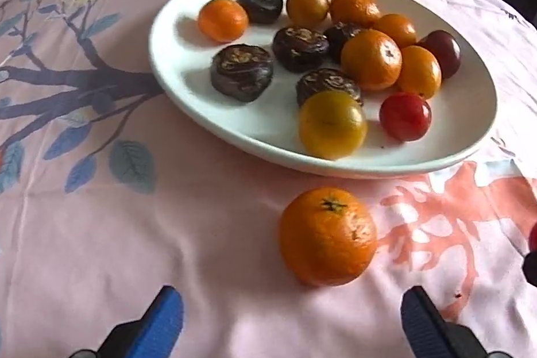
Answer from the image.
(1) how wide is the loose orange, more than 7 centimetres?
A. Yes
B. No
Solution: B. No
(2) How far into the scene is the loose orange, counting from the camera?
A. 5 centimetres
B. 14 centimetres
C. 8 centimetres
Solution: B. 14 centimetres
